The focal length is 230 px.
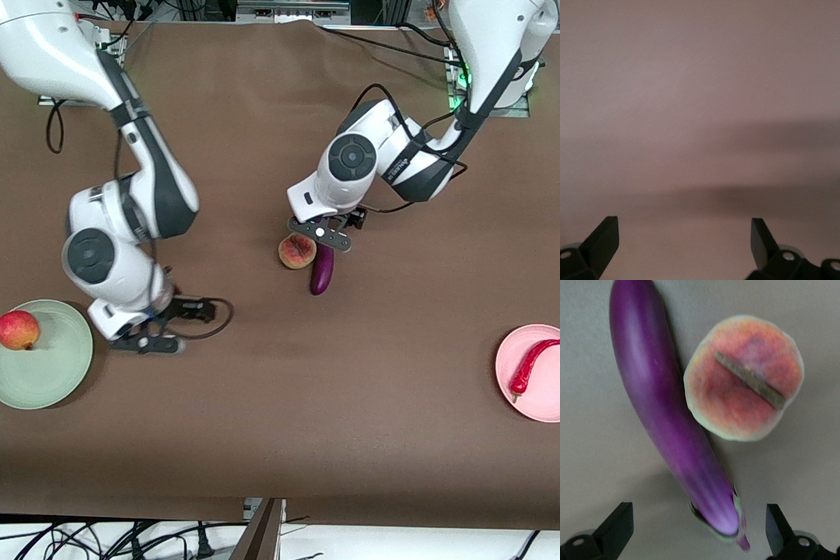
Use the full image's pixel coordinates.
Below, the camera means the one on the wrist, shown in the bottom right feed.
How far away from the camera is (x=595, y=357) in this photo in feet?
0.597

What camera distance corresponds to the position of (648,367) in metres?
0.155

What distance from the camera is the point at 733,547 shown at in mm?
232

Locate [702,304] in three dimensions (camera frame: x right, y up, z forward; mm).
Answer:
(2, 89, 174)

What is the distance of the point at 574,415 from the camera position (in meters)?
0.192

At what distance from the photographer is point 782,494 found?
0.216 metres

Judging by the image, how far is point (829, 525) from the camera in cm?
22.8

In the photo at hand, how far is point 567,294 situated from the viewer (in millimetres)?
171

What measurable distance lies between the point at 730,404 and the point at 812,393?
99 millimetres

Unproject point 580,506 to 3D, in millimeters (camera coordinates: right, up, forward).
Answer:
(-110, -80, 213)

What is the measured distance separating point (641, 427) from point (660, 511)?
0.279 ft

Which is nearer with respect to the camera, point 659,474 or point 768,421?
point 768,421

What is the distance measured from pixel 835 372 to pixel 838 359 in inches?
0.43

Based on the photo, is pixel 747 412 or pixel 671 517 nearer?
pixel 747 412

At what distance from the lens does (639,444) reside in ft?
0.659

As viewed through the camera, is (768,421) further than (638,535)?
No

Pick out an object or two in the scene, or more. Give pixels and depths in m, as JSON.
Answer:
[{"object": "peach", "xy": [743, 385], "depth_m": 0.137}, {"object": "eggplant", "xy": [666, 415], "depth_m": 0.166}]

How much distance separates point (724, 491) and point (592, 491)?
12.0cm
